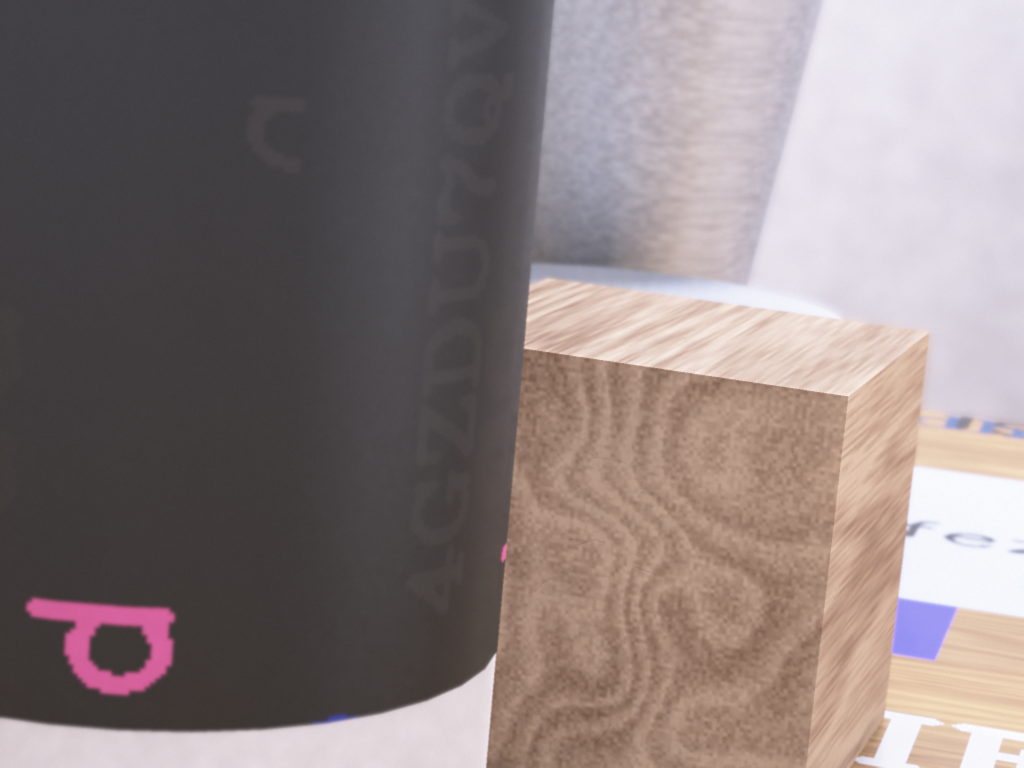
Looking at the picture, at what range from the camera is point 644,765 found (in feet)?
0.951

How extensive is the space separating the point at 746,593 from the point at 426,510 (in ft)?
0.314

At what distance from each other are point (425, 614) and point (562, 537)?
0.307ft

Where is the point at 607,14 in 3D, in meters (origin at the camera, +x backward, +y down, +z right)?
(-0.472, -0.069, 0.018)

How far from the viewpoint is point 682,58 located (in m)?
0.477

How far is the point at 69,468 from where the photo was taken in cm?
18.2

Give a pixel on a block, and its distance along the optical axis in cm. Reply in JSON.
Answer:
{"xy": [702, 533], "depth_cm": 28.3}

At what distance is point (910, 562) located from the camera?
414mm

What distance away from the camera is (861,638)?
0.307 metres

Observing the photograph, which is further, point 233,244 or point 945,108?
point 945,108

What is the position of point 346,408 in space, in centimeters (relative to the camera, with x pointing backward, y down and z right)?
(-18.6, 0.2, -1.2)

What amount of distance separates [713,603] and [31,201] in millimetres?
125

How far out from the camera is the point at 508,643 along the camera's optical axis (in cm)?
29.3

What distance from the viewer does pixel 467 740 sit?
8.13 inches

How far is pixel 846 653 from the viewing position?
11.74 inches

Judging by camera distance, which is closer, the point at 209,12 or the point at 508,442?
the point at 209,12

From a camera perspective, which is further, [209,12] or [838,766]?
[838,766]

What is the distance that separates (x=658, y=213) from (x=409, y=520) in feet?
0.984
